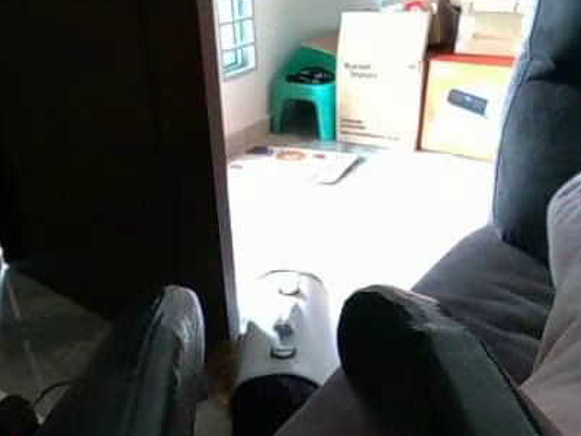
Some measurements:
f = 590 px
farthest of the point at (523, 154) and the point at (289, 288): The point at (289, 288).
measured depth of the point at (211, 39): 38.2 inches.
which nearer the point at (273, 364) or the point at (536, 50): The point at (536, 50).
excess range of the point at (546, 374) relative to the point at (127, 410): 10.1 inches.
